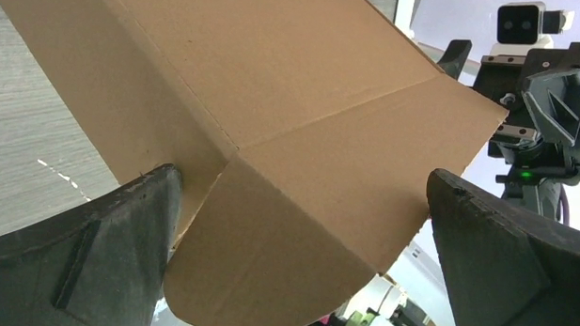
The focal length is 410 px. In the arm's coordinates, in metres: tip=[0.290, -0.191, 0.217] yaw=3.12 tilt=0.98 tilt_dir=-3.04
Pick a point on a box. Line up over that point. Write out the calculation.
Box: at (231, 70)
Where the gripper would land: (303, 166)
Gap right in the picture: about 0.010 m (as if seen from straight overhead; perspective puts the point's pixel left of the landing spot)
Gap up in the picture: about 0.020 m
Picture right, in the arm's axes = (cos(yaw), sin(yaw)) = (cos(3.12), sin(3.12)) = (-1.000, 0.022)
Picture up, in the arm's axes = (-sin(yaw), cos(yaw)) = (-0.022, -1.000)
Move = gap right * picture right + gap up * picture up = 0.010 * (-1.000, 0.022) + 0.020 * (-0.022, -1.000) = (-0.010, -0.020) m
Target = tip + move = (0.290, -0.191) + (-0.010, -0.020) = (0.280, -0.211) m
Distance to move = sqrt((-0.010)^2 + (-0.020)^2) = 0.022 m
Lined up already (within 0.02 m)? 0.022 >= 0.02, so no
